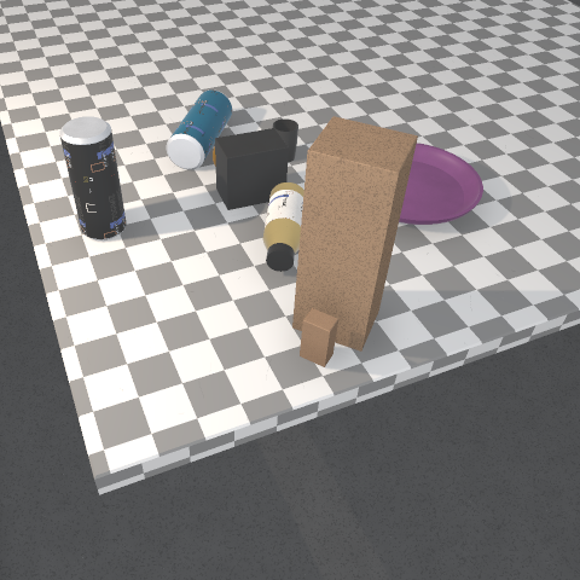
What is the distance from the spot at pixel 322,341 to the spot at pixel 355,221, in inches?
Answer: about 4.8 inches
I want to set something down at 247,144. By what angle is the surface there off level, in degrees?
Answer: about 0 deg
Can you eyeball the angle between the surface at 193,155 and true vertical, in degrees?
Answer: about 0 deg
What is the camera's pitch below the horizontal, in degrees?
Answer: about 44 deg
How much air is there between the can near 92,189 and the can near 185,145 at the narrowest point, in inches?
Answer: about 4.6 inches
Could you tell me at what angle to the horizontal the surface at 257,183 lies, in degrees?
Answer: about 90 deg
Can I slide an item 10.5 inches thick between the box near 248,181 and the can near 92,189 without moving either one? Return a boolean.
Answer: false
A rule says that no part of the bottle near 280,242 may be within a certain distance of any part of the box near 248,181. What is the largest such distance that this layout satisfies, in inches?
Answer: about 0.7 inches
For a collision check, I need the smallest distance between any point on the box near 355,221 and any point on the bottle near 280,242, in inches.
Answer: about 1.2 inches
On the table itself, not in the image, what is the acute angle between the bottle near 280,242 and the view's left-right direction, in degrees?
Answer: about 86 deg
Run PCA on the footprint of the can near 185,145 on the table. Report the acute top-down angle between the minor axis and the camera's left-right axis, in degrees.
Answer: about 10 deg
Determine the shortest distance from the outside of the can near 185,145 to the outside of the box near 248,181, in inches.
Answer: about 1.6 inches
